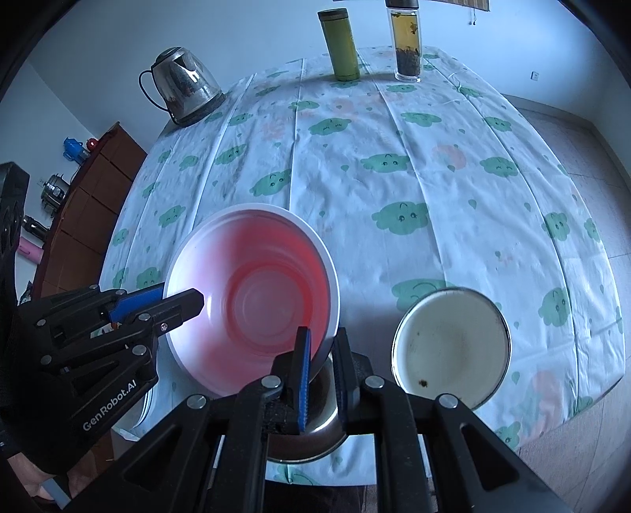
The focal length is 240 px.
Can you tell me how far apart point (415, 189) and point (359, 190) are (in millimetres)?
71

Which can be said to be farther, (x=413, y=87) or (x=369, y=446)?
(x=413, y=87)

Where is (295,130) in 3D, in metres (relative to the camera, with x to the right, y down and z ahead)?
(-0.038, -0.244, 0.369)

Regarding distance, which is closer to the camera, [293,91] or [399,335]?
[399,335]

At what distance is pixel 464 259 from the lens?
22.7 centimetres

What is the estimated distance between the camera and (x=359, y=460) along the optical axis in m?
0.180

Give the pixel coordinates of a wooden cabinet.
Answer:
[90,189]

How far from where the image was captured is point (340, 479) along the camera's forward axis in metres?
0.175

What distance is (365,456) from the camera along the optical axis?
7.10 inches

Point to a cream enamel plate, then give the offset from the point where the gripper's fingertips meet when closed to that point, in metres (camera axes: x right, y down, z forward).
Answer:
(448,347), offset (0.125, 0.037, 0.072)

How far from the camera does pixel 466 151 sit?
27.8 centimetres

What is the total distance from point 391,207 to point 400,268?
78mm

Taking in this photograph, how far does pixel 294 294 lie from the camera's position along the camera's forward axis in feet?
0.544

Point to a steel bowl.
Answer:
(311, 429)

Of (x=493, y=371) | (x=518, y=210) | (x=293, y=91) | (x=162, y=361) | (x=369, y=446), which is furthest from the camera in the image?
(x=293, y=91)

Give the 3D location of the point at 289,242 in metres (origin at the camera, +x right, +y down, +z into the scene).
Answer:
(-0.018, -0.018, 0.148)

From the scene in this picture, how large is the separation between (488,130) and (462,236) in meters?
0.244

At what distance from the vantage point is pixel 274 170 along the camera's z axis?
34.2 cm

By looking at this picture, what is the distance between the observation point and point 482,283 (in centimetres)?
21.4

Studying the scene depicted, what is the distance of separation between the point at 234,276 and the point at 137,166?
2603mm
